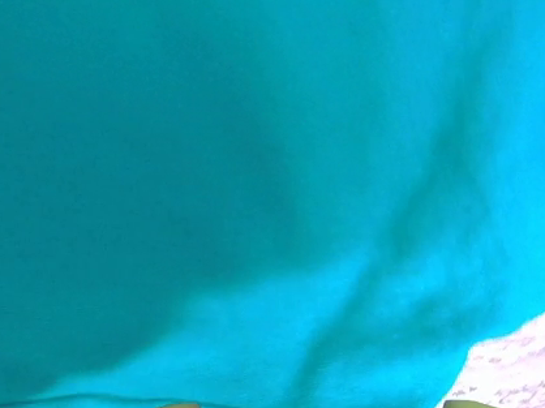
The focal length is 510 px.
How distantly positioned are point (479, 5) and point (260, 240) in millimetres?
76

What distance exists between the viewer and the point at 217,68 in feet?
0.360

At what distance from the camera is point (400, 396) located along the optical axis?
0.135 metres

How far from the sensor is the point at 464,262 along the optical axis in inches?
5.20

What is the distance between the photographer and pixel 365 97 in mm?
118

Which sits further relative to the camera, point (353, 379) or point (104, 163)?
point (353, 379)

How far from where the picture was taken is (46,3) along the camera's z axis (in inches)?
3.94

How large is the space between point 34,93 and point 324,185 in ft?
0.205

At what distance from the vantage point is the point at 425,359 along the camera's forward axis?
135mm

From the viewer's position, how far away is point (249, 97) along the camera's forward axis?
0.113 metres

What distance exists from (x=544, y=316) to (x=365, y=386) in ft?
0.209

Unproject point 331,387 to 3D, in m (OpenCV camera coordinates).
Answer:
(0.015, 0.048, 0.129)

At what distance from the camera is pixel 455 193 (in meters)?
0.128

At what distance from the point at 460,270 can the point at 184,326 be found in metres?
0.073

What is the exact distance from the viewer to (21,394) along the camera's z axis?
0.371 feet

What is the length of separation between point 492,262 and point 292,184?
0.061 metres

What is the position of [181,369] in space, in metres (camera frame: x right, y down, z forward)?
(-0.021, 0.039, 0.120)

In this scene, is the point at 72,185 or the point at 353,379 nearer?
the point at 72,185

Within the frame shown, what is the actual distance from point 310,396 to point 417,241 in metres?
0.048

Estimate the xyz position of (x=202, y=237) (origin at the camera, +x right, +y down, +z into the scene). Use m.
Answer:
(-0.015, 0.008, 0.116)
